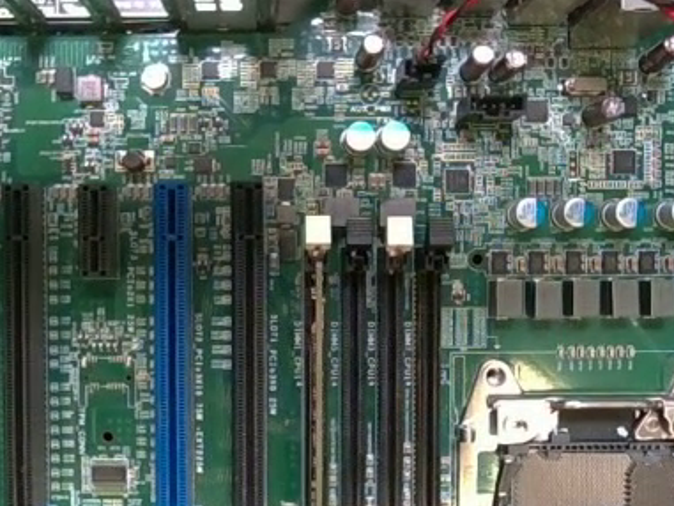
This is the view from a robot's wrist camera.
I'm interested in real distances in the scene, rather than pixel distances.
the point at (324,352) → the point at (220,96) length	77 millimetres
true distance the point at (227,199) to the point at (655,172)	119 millimetres
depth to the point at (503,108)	192 millimetres
